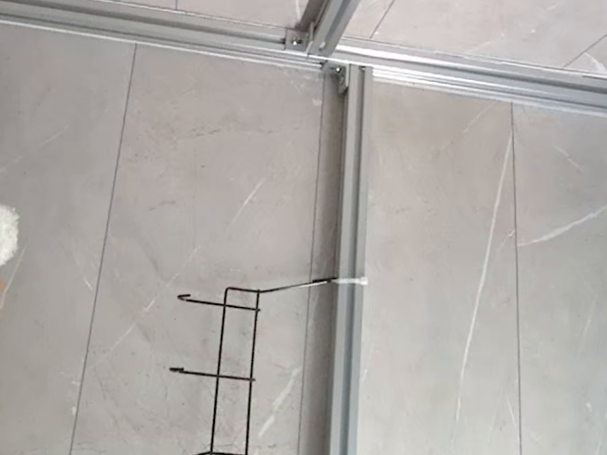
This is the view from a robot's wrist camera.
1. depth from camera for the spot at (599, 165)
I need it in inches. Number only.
35.2
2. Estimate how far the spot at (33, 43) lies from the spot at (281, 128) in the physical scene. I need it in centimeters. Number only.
34.1
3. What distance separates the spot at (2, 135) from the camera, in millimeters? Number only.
723
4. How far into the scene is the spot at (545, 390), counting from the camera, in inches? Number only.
31.7
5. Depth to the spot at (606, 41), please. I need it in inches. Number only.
32.2
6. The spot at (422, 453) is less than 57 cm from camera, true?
no
